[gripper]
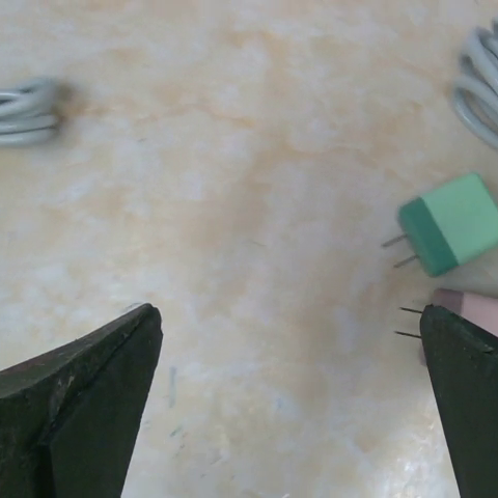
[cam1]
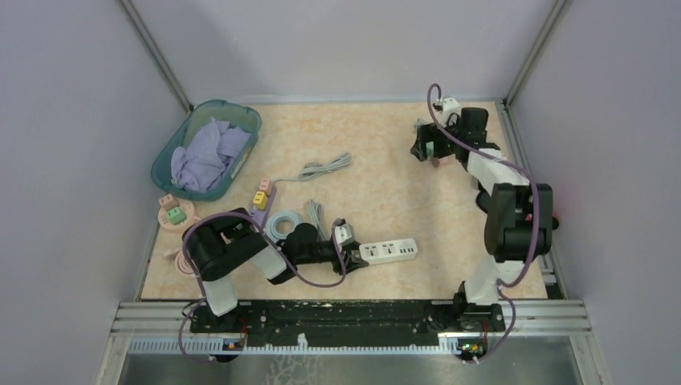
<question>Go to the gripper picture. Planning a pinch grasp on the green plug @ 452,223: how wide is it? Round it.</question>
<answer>Roughly 5 centimetres.</answer>
